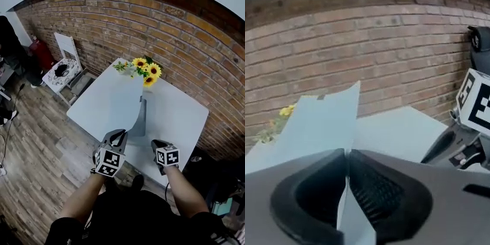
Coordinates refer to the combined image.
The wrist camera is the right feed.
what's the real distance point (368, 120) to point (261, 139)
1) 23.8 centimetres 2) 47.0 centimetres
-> 2
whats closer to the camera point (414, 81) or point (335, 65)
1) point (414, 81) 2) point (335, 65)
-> 2
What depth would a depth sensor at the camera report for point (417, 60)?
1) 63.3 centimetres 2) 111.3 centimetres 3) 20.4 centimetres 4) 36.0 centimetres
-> 1
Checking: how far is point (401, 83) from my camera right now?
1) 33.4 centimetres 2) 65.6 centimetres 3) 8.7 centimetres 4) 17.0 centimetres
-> 2
